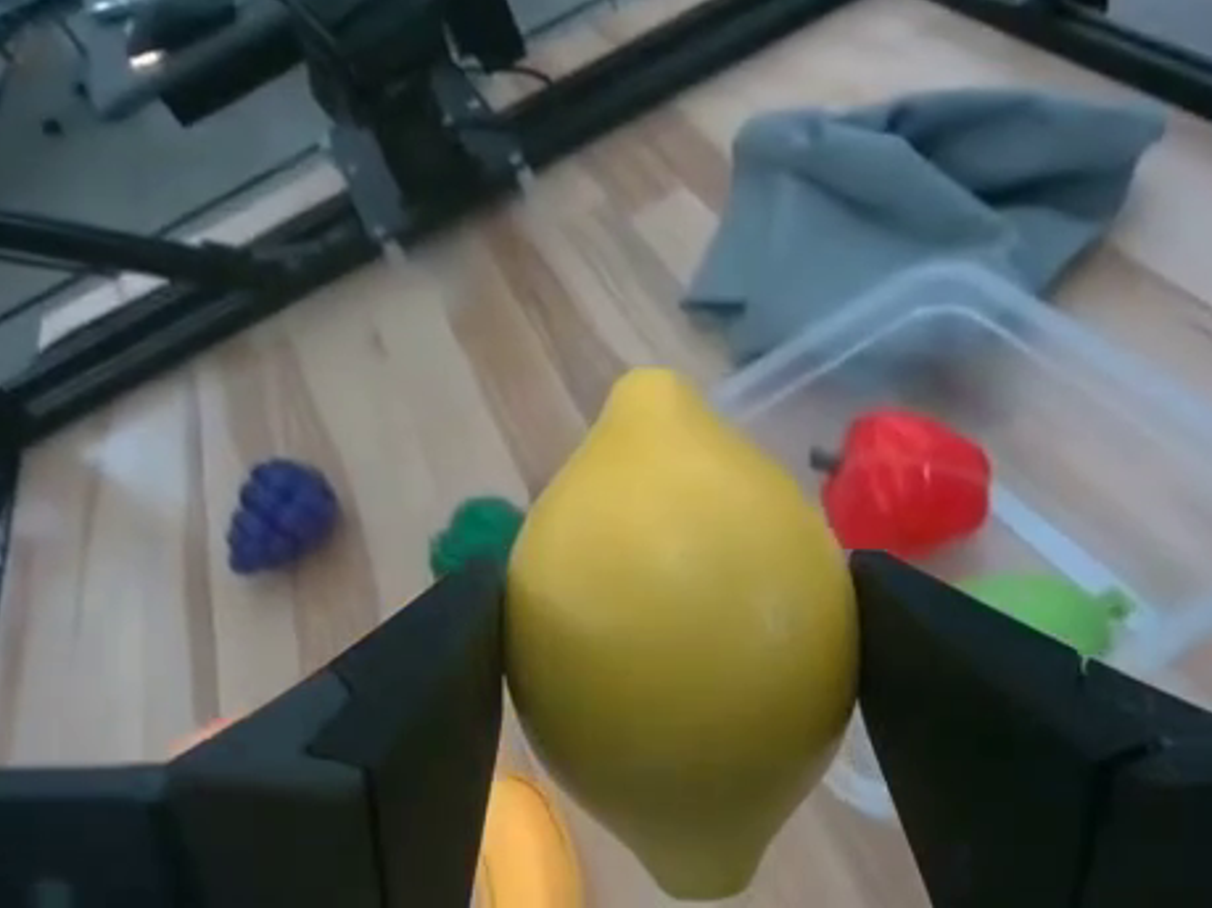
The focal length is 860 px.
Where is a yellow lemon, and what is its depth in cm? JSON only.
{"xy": [677, 629], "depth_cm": 8.8}
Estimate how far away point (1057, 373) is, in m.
0.38
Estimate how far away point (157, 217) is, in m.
2.83
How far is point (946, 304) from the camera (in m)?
0.34
